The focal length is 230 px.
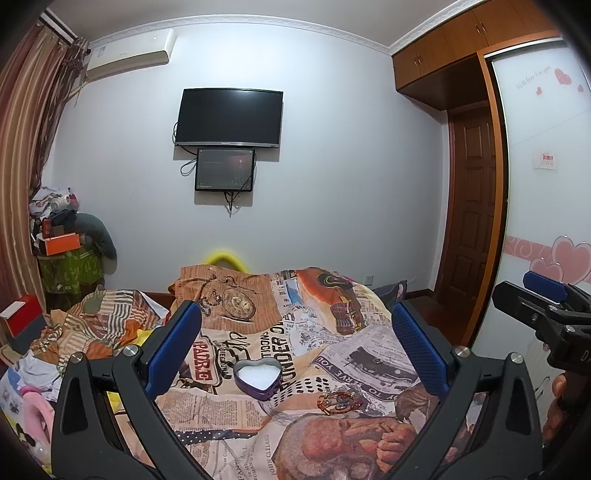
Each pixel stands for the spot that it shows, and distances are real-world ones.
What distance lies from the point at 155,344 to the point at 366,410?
358 mm

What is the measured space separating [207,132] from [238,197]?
522 mm

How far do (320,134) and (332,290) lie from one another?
121.9 centimetres

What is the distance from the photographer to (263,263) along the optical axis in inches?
66.15

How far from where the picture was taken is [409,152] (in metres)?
1.817

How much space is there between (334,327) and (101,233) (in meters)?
1.611

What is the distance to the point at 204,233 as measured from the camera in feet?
5.025

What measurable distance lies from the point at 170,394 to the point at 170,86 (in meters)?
1.872

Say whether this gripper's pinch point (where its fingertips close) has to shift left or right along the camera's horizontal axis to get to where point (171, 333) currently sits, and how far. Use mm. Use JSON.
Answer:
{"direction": "left", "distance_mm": 52}

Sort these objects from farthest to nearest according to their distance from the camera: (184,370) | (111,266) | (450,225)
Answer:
1. (450,225)
2. (111,266)
3. (184,370)

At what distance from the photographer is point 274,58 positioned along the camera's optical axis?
138.3cm

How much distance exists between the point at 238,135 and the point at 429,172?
179.6 cm

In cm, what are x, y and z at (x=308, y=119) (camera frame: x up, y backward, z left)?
(90.3, -155.4, -9.7)

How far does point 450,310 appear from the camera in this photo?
5.865ft

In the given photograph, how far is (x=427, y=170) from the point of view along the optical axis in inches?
74.72

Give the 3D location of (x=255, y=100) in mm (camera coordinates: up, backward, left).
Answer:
(965, -1365, 286)

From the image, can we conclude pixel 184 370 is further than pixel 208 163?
No

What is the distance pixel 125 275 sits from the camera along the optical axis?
4.637ft

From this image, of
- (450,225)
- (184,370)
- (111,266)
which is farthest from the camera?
(450,225)

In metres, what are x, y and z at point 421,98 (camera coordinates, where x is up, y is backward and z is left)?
(1.379, -1.666, -1.232)

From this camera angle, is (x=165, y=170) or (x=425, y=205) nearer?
(x=165, y=170)

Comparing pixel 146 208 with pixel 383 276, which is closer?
pixel 146 208

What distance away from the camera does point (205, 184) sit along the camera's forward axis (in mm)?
1402

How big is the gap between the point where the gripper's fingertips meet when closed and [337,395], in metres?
0.320

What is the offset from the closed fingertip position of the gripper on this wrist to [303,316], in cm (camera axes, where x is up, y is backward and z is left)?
(-21.0, -54.3, -2.4)

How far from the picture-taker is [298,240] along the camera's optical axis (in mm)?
1713

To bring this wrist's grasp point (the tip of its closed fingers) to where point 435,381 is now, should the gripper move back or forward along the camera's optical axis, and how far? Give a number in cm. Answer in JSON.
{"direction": "back", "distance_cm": 6.9}
